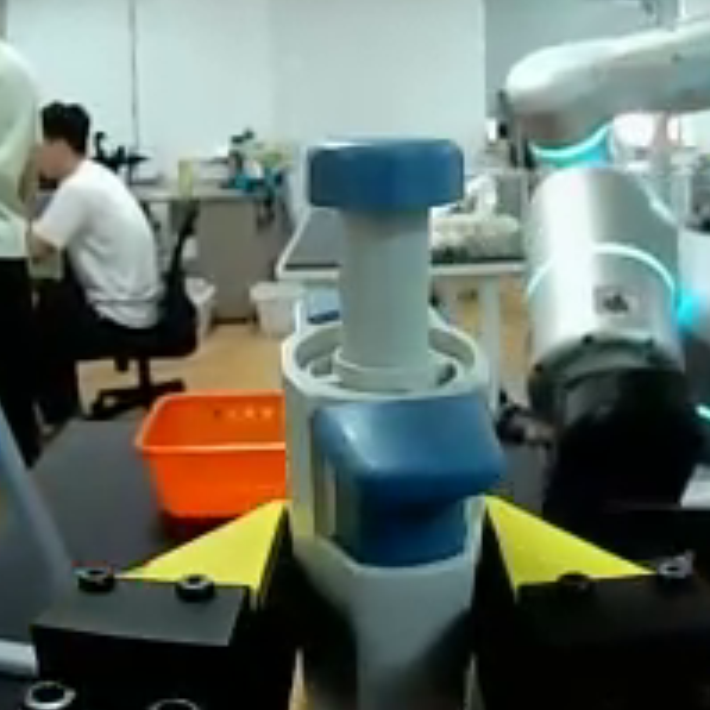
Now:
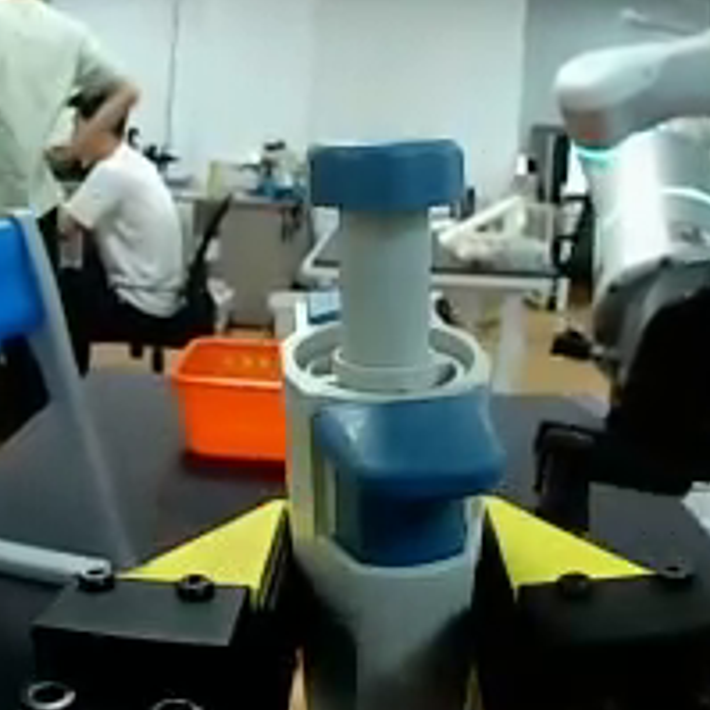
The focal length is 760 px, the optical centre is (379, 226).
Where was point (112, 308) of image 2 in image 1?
[93, 325]
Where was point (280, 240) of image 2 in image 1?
[255, 232]
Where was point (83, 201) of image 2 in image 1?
[52, 221]
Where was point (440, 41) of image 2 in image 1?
[399, 14]
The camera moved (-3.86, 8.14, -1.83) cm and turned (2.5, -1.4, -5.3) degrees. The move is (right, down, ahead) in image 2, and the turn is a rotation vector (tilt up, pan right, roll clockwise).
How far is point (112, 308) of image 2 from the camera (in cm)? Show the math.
Match in image 1: (93, 325)
Lens distortion: too large to triangulate
Depth ≈ 259.8 cm
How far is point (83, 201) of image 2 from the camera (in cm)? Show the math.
Match in image 1: (52, 221)
Lens distortion: too large to triangulate
Depth ≈ 250.3 cm
